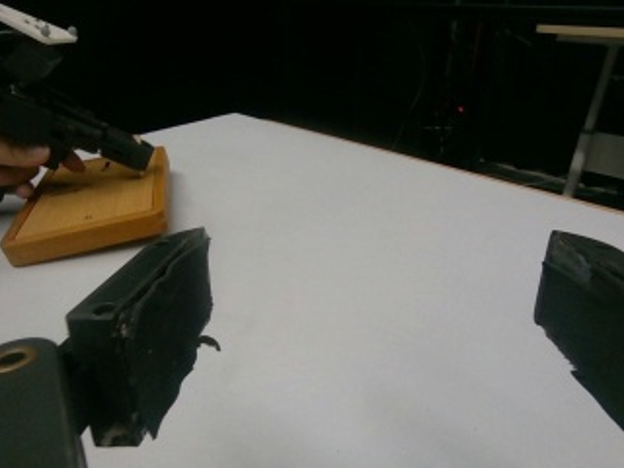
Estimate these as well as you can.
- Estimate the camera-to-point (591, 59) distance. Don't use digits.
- one hundred fifty-four centimetres
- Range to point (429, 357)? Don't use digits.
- twenty-five centimetres
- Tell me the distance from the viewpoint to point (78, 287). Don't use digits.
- thirty-one centimetres
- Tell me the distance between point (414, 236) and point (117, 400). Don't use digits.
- thirty-three centimetres
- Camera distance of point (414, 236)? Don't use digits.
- thirty-seven centimetres
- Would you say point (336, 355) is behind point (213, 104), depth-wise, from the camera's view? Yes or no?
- no
